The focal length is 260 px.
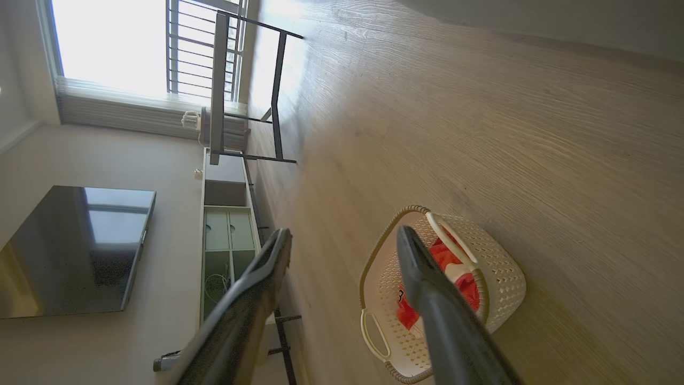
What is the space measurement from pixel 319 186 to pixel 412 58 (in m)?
0.701

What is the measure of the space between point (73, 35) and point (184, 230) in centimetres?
273.0

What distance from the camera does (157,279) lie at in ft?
6.118

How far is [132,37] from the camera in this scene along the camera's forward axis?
302.4cm

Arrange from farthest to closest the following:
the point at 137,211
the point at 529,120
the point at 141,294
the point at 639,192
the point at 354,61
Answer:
the point at 137,211 > the point at 141,294 > the point at 354,61 > the point at 529,120 > the point at 639,192

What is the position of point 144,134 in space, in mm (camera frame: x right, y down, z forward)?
(-2489, -731, 3317)

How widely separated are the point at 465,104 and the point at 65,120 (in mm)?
4353

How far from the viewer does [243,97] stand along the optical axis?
3.585 meters

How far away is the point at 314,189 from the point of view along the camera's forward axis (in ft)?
4.303

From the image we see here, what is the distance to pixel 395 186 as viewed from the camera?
0.752 m

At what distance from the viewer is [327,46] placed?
4.007ft

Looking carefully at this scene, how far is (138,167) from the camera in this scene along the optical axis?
2.775m

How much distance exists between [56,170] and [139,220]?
1124mm

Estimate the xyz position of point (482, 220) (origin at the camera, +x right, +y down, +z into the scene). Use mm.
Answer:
(270, 53, 508)

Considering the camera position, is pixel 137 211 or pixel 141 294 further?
pixel 137 211

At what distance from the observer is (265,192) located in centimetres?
232.4

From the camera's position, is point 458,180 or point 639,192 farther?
point 458,180

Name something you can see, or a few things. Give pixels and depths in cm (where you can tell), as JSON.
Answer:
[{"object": "basket", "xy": [496, 267], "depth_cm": 39.2}, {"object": "television", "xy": [69, 251]}, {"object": "black-framed table", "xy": [251, 96]}, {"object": "low cabinet", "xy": [227, 240], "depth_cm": 166.8}]
